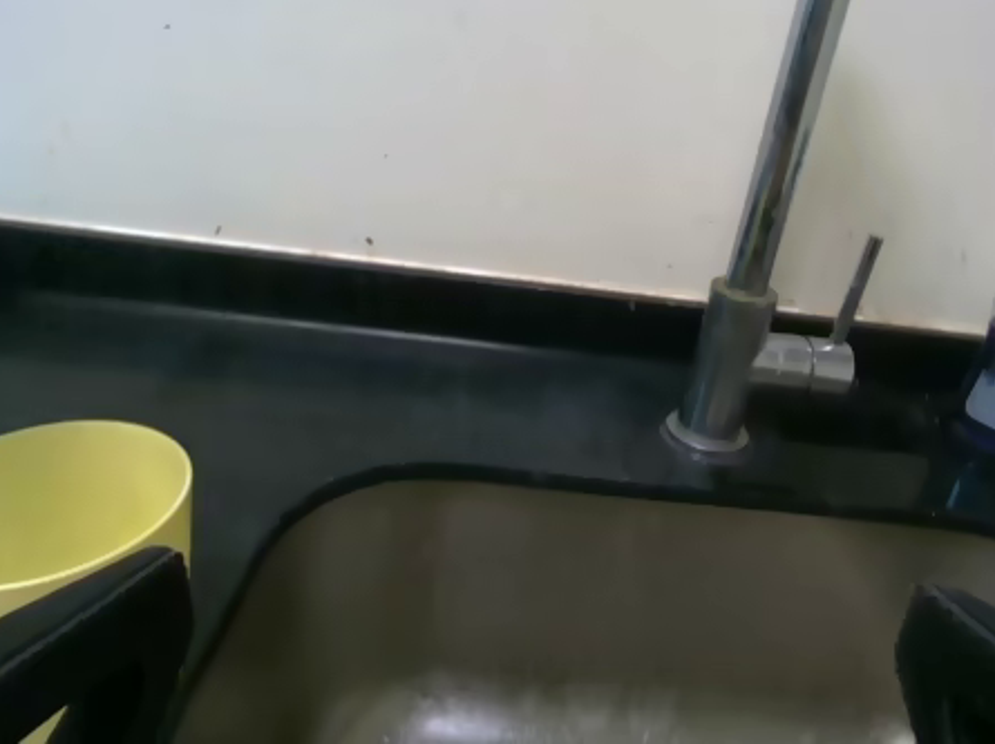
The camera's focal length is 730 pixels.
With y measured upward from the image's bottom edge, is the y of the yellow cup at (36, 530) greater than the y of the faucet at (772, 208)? no
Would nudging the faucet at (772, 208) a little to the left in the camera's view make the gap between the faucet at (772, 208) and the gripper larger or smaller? smaller
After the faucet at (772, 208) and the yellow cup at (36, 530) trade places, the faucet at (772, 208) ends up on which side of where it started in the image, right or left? left
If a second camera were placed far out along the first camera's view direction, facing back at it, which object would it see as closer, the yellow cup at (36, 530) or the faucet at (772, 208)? the faucet
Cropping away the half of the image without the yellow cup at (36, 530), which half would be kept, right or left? left
